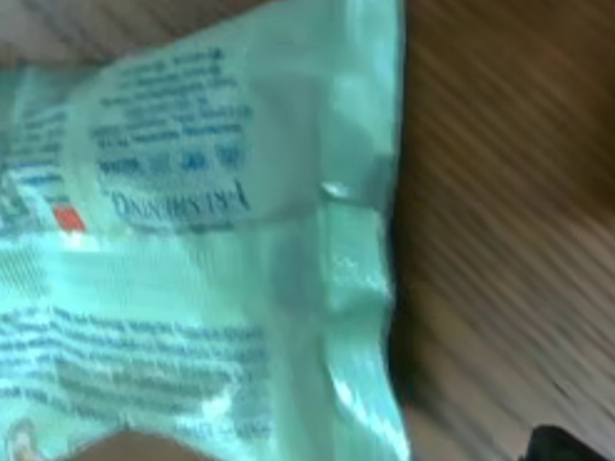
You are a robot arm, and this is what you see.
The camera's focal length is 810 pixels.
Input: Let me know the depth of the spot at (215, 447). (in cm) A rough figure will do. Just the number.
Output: 13
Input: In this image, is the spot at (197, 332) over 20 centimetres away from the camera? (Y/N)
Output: N
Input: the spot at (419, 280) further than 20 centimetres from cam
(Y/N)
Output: N
